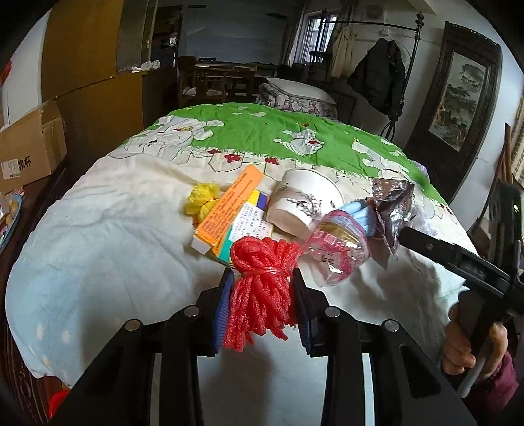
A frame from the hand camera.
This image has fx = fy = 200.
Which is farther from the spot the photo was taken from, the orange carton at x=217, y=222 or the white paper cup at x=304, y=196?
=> the white paper cup
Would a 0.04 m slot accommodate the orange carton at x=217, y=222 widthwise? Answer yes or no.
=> yes
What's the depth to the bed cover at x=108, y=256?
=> approximately 6.1 in
